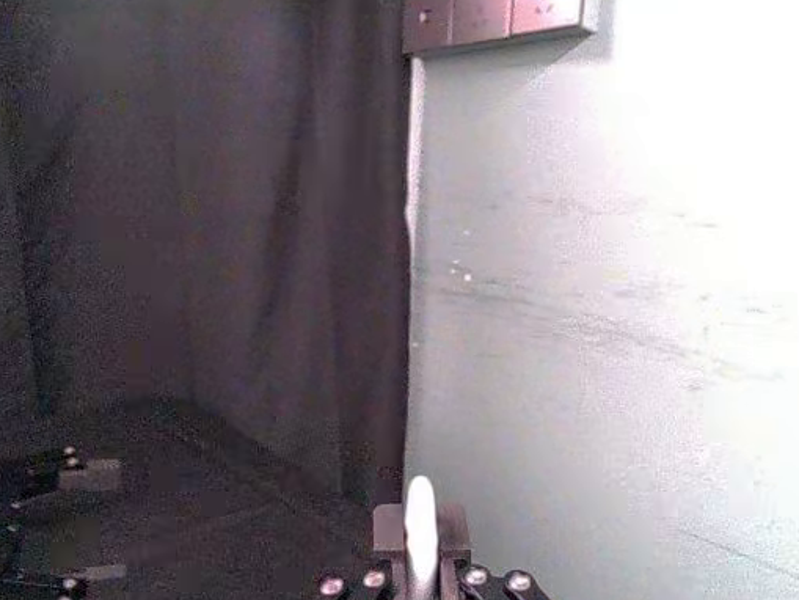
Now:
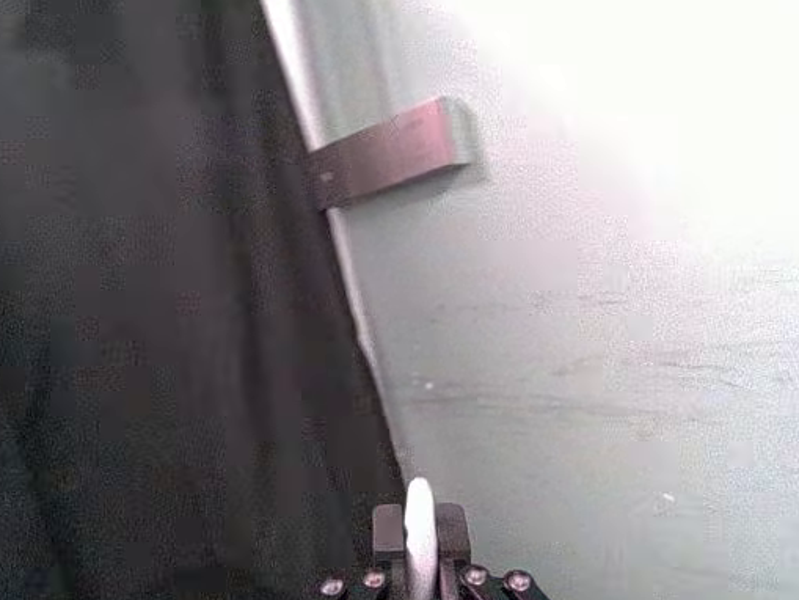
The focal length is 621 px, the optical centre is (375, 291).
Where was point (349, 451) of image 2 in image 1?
[361, 326]
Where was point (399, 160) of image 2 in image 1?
[513, 11]
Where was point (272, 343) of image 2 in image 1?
[311, 188]
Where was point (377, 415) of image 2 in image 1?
[401, 297]
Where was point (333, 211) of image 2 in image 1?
[418, 58]
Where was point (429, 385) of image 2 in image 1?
[467, 277]
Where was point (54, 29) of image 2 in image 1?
out of view
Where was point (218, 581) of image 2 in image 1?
[195, 415]
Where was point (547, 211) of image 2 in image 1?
[670, 104]
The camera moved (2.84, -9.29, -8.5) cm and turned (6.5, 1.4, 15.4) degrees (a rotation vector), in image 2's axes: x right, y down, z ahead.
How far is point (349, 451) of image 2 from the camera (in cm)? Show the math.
Same point in image 1: (361, 326)
Lens distortion: small
With the camera's turn undone = (361, 326) rotated by (-6.5, -1.4, -15.4) degrees = (365, 401)
Disparity in y = 401 - 451 = -50 px
Pixels from centre = 401 - 291 = 110 px
Depth = (focal length * move down - pixels from centre * move ahead) / disparity = (621 * (-9.29) - 110 * (-8.5)) / (-50) = (-5769.09 - (-935)) / (-50) = -4834.09 / (-50) = 96.7 cm
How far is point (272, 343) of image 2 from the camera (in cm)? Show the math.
Same point in image 1: (311, 188)
Lens distortion: small
With the camera's turn undone = (311, 188) rotated by (-6.5, -1.4, -15.4) degrees = (281, 281)
Disparity in y = 281 - 343 = -62 px
Pixels from centre = 281 - 291 = -10 px
Depth = (focal length * move down - pixels from centre * move ahead) / disparity = (621 * (-9.29) - (-10) * (-8.5)) / (-62) = (-5769.09 - 85) / (-62) = -5854.09 / (-62) = 94.4 cm
